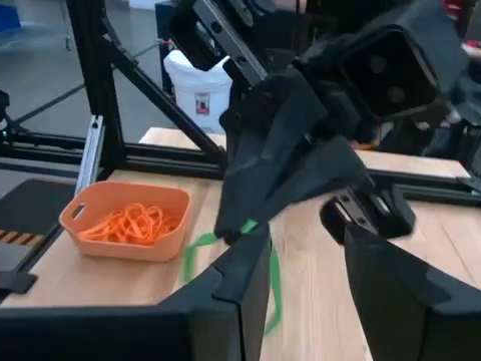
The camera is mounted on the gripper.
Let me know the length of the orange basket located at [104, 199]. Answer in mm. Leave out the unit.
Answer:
160
